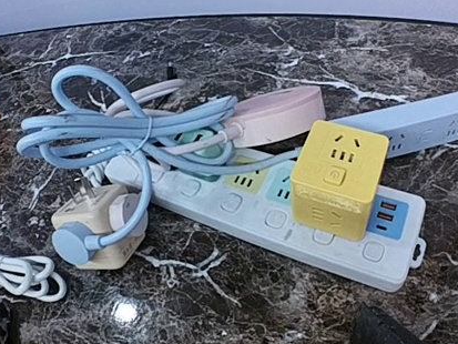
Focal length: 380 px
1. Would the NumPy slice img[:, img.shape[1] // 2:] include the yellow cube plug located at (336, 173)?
Yes.
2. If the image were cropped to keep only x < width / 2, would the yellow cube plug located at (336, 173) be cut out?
Yes.
